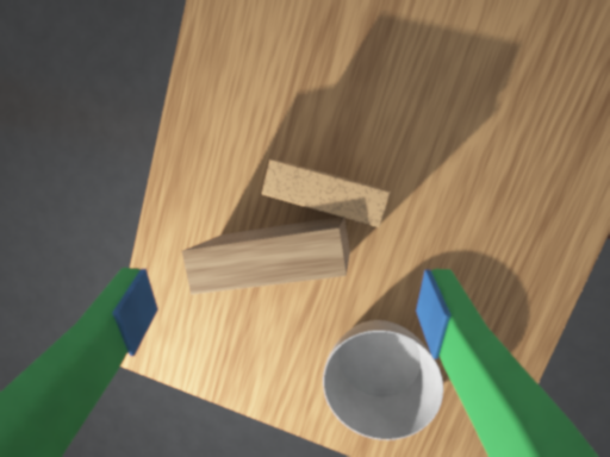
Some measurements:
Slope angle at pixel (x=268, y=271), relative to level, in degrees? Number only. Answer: 0
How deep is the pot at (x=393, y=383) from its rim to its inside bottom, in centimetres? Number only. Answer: 6.3
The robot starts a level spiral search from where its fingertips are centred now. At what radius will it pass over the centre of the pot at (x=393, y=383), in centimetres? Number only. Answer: 20.5
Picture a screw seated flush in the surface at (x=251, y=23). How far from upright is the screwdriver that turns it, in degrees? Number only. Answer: 0
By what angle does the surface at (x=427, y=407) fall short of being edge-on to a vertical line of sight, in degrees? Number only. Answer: 7
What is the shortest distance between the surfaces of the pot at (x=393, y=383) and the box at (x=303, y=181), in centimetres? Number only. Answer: 12.2
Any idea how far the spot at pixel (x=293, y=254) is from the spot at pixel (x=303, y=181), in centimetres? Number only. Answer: 7.6
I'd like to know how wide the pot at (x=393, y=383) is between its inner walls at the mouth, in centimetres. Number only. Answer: 13.4
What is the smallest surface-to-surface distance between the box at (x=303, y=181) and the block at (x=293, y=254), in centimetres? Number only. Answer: 1.0
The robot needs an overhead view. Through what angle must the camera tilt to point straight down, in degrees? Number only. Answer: 12
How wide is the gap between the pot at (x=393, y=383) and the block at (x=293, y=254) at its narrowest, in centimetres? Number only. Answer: 7.9
